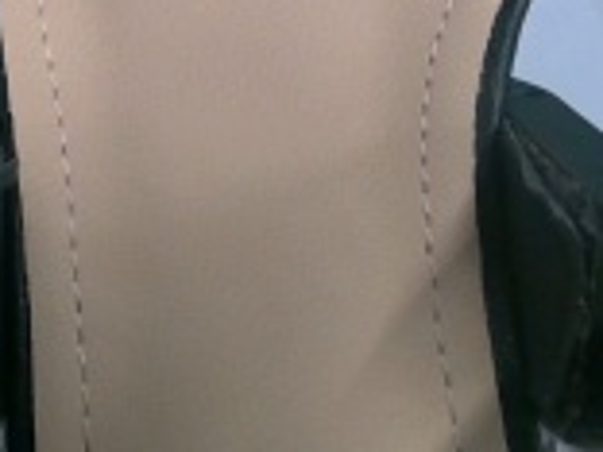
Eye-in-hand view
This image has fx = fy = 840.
Input: So how far away from us is the spot at (x=488, y=245) in this picture?
A: 0.125 m B: 0.061 m C: 0.087 m D: 0.178 m
Output: C
Input: The spot at (x=481, y=226) from the spot at (x=488, y=245), distance?
Output: 0.002 m
Input: how far away is the spot at (x=546, y=56) from the camera in this shot
A: 0.528 m B: 1.068 m
Output: A
Input: does the spot at (x=133, y=36) exceed 0.04 m in distance from the camera
A: No B: Yes
Output: B
Input: What is the depth value of the spot at (x=287, y=160)?
A: 0.081 m B: 0.050 m
Output: A
